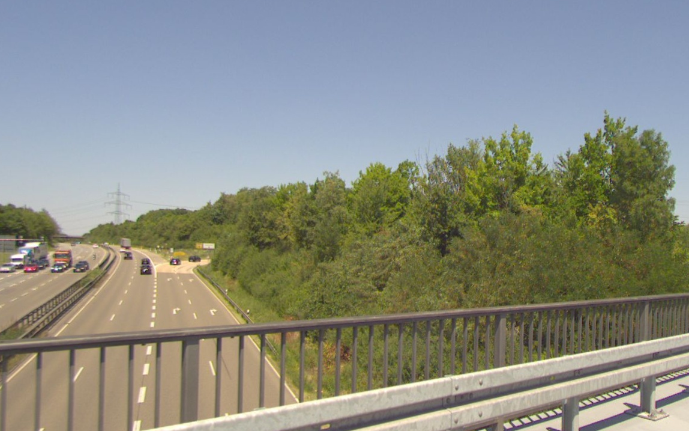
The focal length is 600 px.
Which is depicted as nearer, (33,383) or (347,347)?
(33,383)

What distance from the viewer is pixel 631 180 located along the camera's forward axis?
28.9 m

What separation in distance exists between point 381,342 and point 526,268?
37.7 ft

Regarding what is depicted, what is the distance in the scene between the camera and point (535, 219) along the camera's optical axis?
35.1 meters

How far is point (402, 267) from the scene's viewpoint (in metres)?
39.7

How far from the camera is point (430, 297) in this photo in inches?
1312

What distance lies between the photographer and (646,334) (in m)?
5.97

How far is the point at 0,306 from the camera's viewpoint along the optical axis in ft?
205

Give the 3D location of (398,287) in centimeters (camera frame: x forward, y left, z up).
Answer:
(4004, -372, -467)

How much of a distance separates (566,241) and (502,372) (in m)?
8.81

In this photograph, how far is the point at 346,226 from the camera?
71.6 metres

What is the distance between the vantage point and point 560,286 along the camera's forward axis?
26.5m

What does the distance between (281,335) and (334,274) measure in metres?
7.33

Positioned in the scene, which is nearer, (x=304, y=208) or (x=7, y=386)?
(x=7, y=386)

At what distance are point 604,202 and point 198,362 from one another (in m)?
27.0

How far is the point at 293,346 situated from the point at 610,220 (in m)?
25.0

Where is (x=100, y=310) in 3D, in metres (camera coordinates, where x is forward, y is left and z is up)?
(62.29, 24.27, -9.28)

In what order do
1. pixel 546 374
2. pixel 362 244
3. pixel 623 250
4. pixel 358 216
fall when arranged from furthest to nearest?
pixel 358 216, pixel 362 244, pixel 623 250, pixel 546 374

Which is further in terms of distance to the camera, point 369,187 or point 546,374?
point 369,187

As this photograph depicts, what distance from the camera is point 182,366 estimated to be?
37.5m

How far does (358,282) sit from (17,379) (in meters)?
21.6

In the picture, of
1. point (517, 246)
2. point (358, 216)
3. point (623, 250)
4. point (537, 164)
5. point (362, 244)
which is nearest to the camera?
point (623, 250)

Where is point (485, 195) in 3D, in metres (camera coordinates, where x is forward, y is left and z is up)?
(43.72, -10.55, 1.48)
